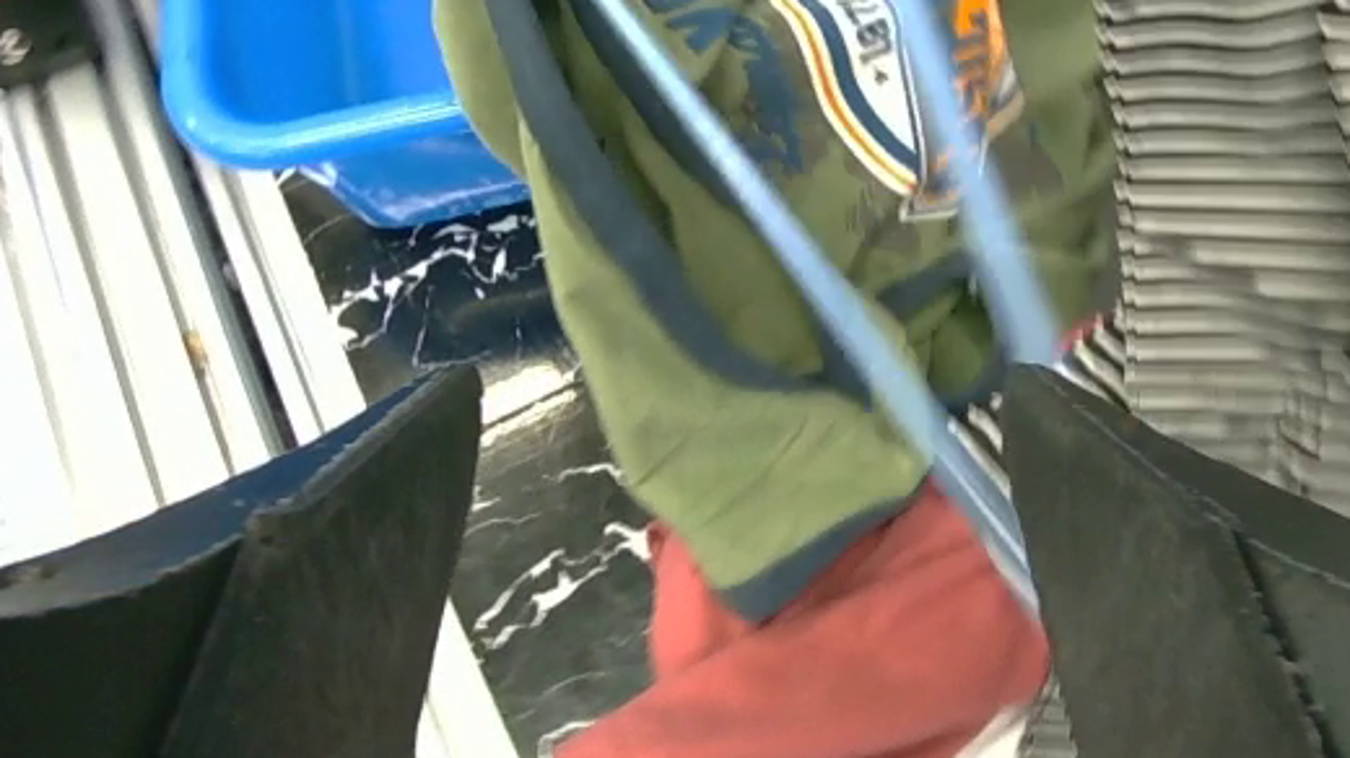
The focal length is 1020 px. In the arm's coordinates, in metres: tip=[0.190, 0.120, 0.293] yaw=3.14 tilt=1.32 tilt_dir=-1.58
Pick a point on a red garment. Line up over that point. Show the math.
Red garment: at (782, 733)
Spot straight below the gripper: (722, 595)
Error right in the picture ≈ 0.021 m
Error up in the picture ≈ -0.043 m
Picture right, in the arm's axes = (cos(yaw), sin(yaw)) = (cos(3.14), sin(3.14)) = (-1.000, 0.002)
Picture up, in the arm's axes = (-sin(yaw), cos(yaw)) = (-0.002, -1.000)
Move = error right × picture right + error up × picture up = 0.021 × (-1.000, 0.002) + (-0.043) × (-0.002, -1.000) = (-0.021, 0.043) m
Goal = tip + move = (0.190, 0.120) + (-0.021, 0.043) = (0.169, 0.163) m
Length of the move = √((-0.021)² + 0.043²) = 0.048 m
Lined up already (within 0.02 m)? 0.048 ≥ 0.02, so no
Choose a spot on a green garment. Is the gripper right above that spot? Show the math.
Green garment: at (743, 434)
Spot straight below the gripper: (722, 595)
Error right in the picture ≈ 0.007 m
Error up in the picture ≈ 0.049 m
Picture right, in the arm's axes = (cos(yaw), sin(yaw)) = (cos(3.14), sin(3.14)) = (-1.000, 0.002)
Picture up, in the arm's axes = (-sin(yaw), cos(yaw)) = (-0.002, -1.000)
Move = error right × picture right + error up × picture up = 0.007 × (-1.000, 0.002) + 0.049 × (-0.002, -1.000) = (-0.007, -0.049) m
Goal = tip + move = (0.190, 0.120) + (-0.007, -0.049) = (0.183, 0.071) m
Length of the move = √((-0.007)² + (-0.049)²) = 0.049 m
Lined up (within 0.02 m)? 0.049 ≥ 0.02, so no
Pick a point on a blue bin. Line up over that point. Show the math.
Blue bin: at (299, 37)
Spot straight below the gripper: (722, 595)
Error right in the picture ≈ -0.192 m
Error up in the picture ≈ 0.244 m
Picture right, in the arm's axes = (cos(yaw), sin(yaw)) = (cos(3.14), sin(3.14)) = (-1.000, 0.002)
Picture up, in the arm's axes = (-sin(yaw), cos(yaw)) = (-0.002, -1.000)
Move = error right × picture right + error up × picture up = -0.192 × (-1.000, 0.002) + 0.244 × (-0.002, -1.000) = (0.192, -0.244) m
Goal = tip + move = (0.190, 0.120) + (0.192, -0.244) = (0.382, -0.124) m
Length of the move = √(0.192² + (-0.244)²) = 0.310 m
Lined up already (within 0.02 m)? 0.310 ≥ 0.02, so no
